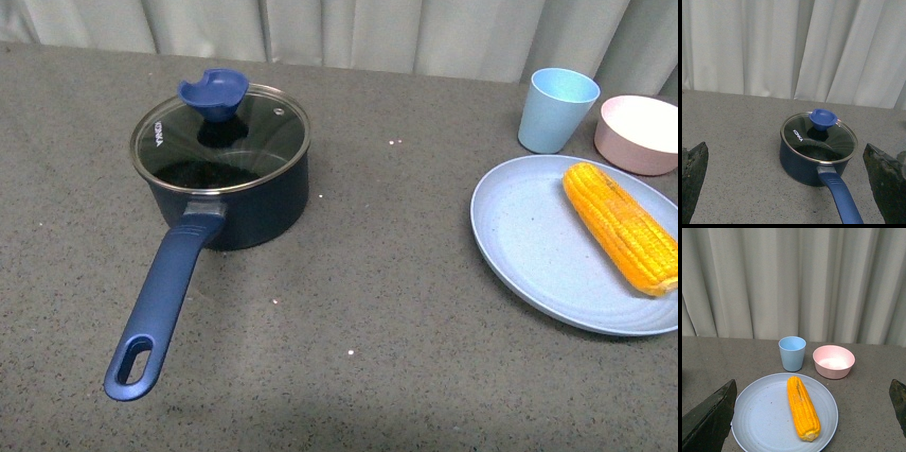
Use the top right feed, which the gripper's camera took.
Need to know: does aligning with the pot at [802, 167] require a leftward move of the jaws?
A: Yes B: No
B
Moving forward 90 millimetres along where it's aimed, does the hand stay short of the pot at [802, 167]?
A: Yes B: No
A
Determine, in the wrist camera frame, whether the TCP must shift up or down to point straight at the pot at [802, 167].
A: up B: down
B
